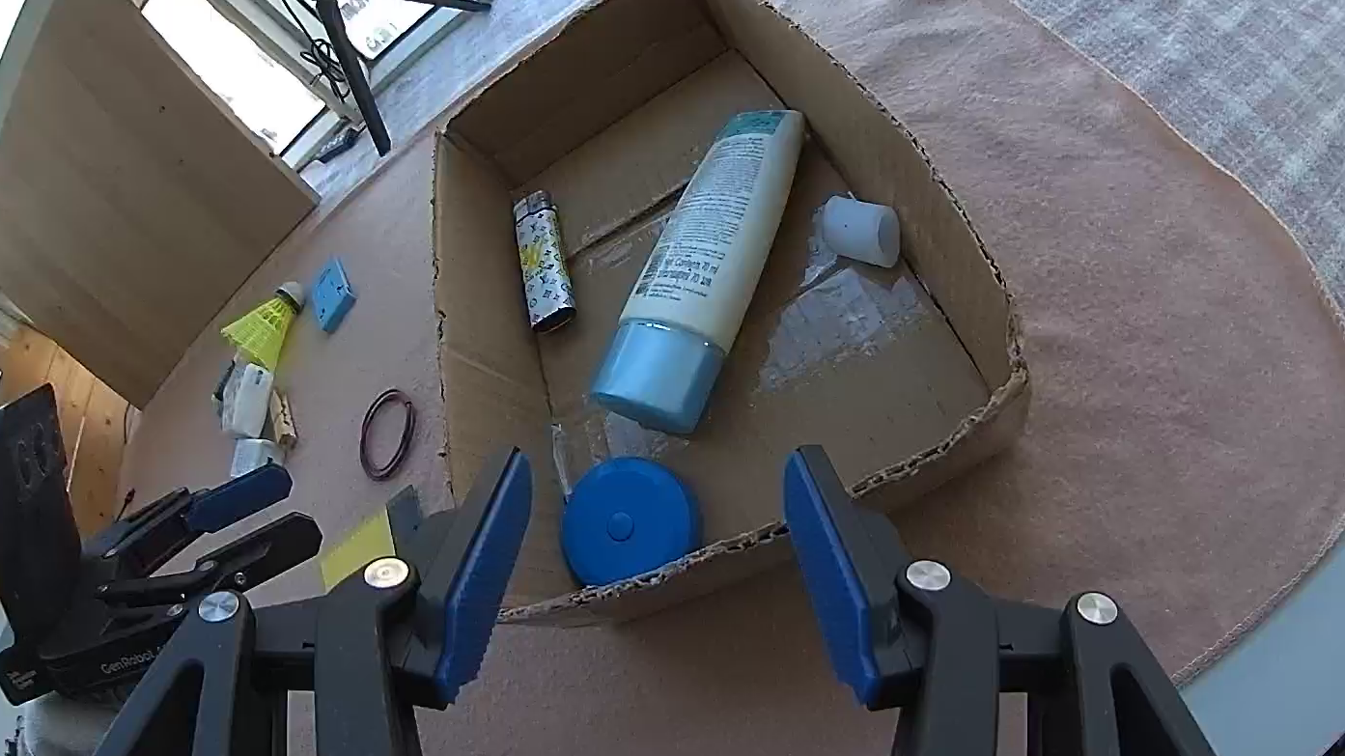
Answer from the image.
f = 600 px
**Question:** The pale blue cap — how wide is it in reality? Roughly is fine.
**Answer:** 4 cm

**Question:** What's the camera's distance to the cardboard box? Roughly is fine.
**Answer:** 18 cm

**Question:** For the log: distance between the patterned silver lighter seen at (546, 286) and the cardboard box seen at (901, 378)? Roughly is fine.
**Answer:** 16 cm

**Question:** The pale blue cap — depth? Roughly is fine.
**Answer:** 19 cm

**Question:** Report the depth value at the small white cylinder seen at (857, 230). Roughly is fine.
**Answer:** 20 cm

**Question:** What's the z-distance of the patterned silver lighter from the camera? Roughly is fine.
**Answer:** 27 cm

